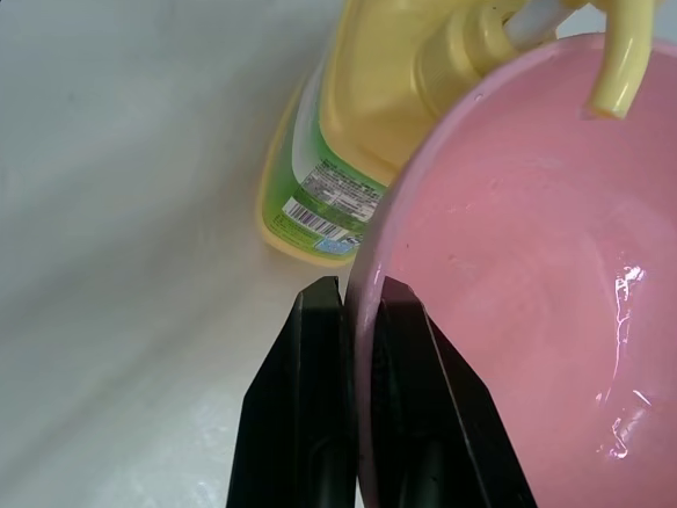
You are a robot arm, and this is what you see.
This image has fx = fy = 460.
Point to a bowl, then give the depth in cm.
(544, 275), 14 cm

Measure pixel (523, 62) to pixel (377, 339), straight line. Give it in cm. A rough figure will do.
5 cm

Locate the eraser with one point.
I don't see the eraser anywhere in the frame.

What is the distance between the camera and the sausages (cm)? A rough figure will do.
I can't tell, because I don't see any sausages.

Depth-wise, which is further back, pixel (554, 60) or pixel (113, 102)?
Pixel (113, 102)

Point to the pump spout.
(617, 62)

